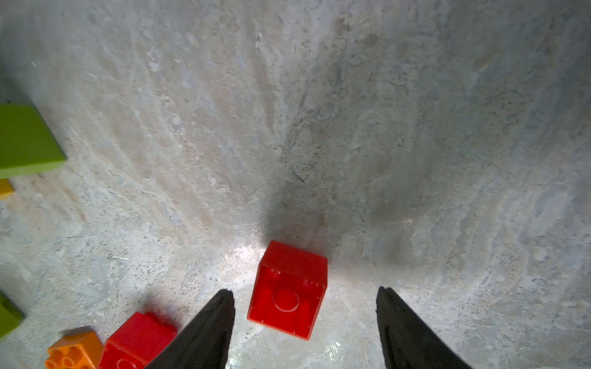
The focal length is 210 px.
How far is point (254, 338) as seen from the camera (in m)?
0.13

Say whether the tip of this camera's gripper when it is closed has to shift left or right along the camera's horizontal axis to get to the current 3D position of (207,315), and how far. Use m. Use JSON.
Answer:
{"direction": "left", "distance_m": 0.036}

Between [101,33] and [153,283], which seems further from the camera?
[153,283]

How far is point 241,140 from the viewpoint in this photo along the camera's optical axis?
0.10 m

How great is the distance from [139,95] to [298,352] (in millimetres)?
165

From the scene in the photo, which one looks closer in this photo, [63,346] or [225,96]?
[225,96]

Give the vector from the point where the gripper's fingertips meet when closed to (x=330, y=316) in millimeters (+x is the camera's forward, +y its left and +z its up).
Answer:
(29, -17, -24)

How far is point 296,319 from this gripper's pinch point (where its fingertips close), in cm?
0.8

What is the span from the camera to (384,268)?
0.11 meters

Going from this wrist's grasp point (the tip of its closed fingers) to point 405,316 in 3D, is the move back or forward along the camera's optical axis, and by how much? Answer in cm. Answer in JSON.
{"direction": "back", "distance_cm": 1.9}

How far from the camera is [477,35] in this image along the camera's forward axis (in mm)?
87

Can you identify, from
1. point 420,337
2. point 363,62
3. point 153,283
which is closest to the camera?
point 420,337

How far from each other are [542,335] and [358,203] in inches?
4.99

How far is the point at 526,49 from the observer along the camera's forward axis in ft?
0.28

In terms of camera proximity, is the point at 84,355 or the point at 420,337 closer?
the point at 420,337

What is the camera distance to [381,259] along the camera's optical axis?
11.3 centimetres

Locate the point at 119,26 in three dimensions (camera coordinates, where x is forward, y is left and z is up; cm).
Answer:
(9.7, 8.5, 6.9)

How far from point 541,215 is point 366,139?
0.304ft

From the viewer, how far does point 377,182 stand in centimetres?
10.4

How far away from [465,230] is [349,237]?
58 mm

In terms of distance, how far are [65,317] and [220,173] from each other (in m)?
0.15

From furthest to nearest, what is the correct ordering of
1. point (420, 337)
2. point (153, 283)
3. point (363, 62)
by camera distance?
point (153, 283)
point (363, 62)
point (420, 337)

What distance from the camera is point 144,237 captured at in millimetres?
123

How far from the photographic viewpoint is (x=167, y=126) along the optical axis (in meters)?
0.11

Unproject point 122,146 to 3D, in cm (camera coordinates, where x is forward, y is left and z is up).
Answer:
(11.1, 9.6, 1.8)

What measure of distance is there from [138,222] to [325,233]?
0.11 meters

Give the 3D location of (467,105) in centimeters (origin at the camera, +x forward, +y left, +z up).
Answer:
(9.3, -7.4, 3.2)
